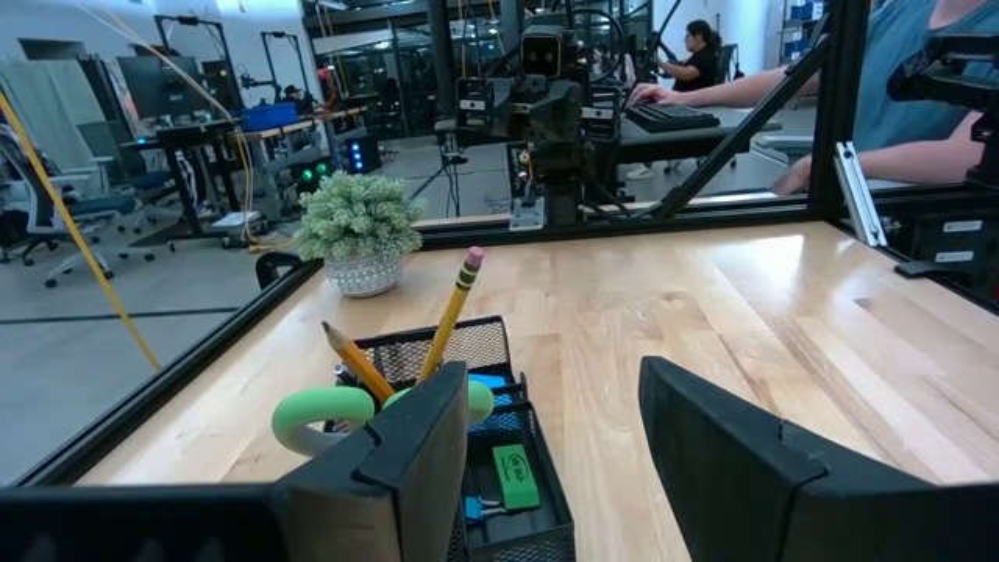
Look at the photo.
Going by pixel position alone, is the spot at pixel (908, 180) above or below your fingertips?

above

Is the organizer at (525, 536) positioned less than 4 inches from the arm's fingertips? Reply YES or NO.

NO

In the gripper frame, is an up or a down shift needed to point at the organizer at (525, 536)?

down

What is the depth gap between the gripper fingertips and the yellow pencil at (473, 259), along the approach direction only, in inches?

5 inches

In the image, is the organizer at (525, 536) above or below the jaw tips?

below

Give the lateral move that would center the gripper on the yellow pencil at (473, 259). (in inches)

1 inch to the left

